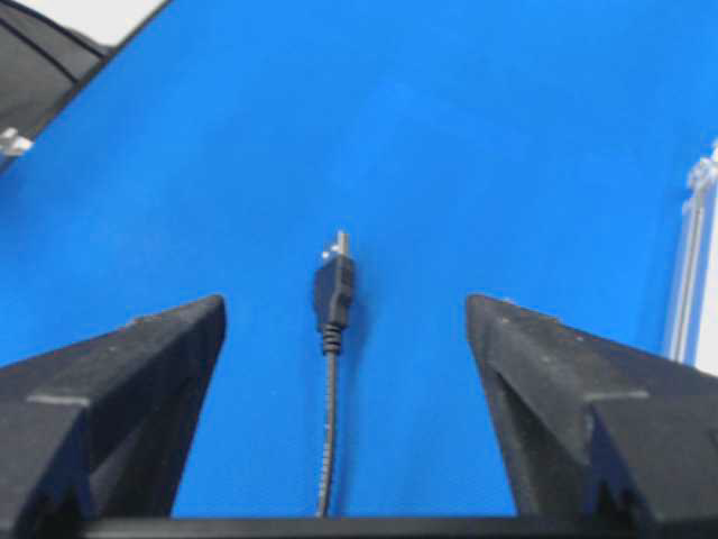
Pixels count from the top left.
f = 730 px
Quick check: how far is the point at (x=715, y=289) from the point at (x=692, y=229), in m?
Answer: About 0.045 m.
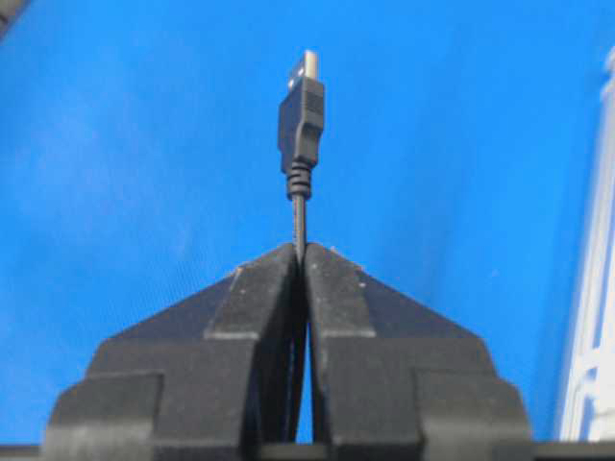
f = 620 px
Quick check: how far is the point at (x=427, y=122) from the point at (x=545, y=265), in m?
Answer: About 0.077 m.
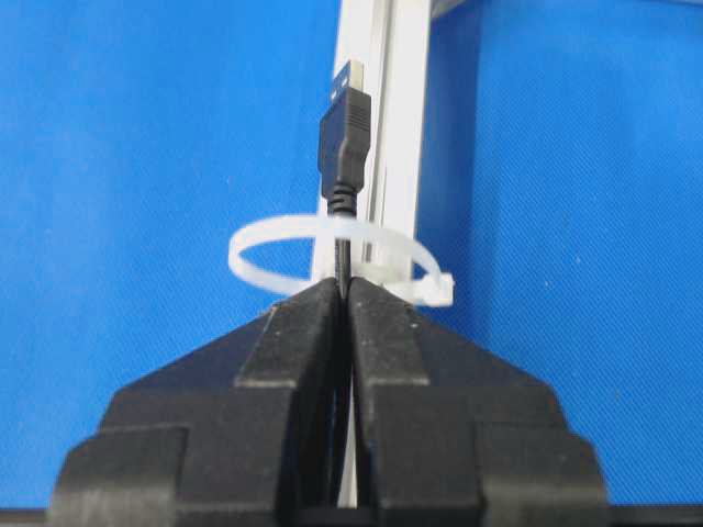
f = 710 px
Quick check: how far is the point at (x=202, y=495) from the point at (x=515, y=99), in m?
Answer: About 0.228 m.
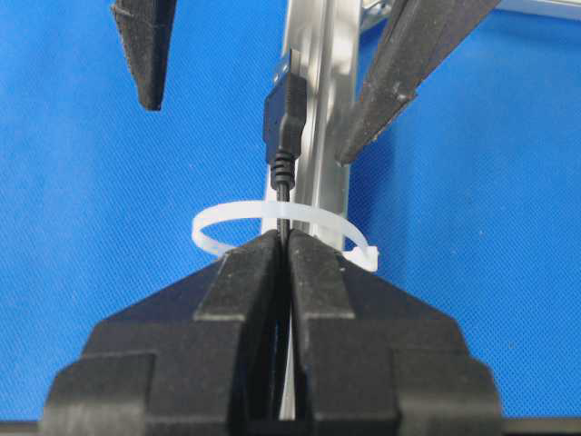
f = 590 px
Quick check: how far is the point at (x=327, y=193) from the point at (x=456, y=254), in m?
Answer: About 0.061 m.
